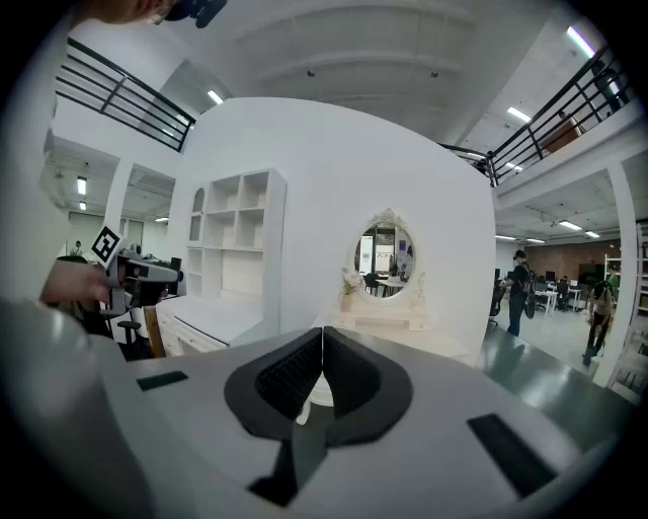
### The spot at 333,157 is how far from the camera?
1.183 meters

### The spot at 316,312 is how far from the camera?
1.214 meters

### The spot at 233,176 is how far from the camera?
1.145 meters

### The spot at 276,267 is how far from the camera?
1.220 meters

